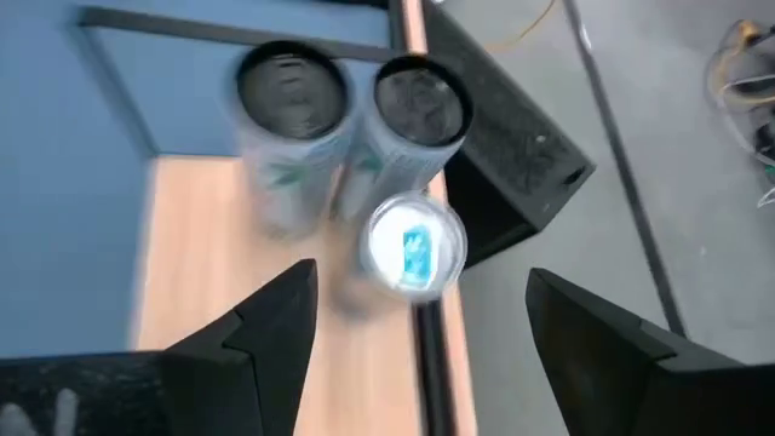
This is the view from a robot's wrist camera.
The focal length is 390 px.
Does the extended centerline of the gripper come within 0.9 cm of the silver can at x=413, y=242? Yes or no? No
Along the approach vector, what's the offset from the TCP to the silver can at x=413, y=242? About 8.0 cm
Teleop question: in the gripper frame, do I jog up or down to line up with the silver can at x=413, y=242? Down
